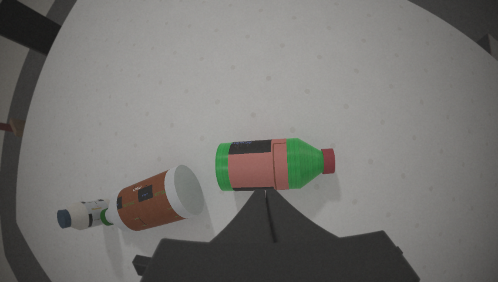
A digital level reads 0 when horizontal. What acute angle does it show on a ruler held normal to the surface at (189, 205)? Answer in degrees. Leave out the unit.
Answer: 0
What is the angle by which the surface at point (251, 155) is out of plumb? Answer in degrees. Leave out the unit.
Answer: 69
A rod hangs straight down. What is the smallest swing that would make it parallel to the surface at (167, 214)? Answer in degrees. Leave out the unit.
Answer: 53
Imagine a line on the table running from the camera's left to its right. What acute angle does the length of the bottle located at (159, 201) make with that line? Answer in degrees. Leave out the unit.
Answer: 21
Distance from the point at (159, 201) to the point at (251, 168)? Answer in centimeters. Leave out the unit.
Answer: 12.0
